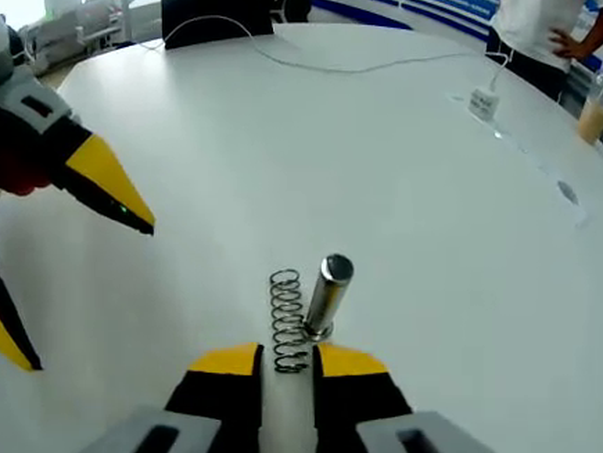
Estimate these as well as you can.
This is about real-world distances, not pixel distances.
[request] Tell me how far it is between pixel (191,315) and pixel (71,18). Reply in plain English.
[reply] The distance from pixel (191,315) to pixel (71,18) is 4504 millimeters.
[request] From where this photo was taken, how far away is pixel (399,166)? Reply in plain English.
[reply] The camera sees pixel (399,166) at a depth of 235 millimeters.
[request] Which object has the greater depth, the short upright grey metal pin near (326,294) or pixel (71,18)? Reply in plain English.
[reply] Of the short upright grey metal pin near (326,294) and pixel (71,18), the camera is farther from pixel (71,18).
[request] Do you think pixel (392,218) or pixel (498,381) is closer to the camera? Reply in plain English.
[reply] When pixel (392,218) and pixel (498,381) are compared by distance to the camera, the closer is pixel (498,381).
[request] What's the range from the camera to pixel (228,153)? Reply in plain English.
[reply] From where the picture was taken, pixel (228,153) is about 229 millimeters away.
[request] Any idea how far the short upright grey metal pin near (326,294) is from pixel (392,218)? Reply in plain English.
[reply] The direct distance between the short upright grey metal pin near (326,294) and pixel (392,218) works out to 113 millimeters.
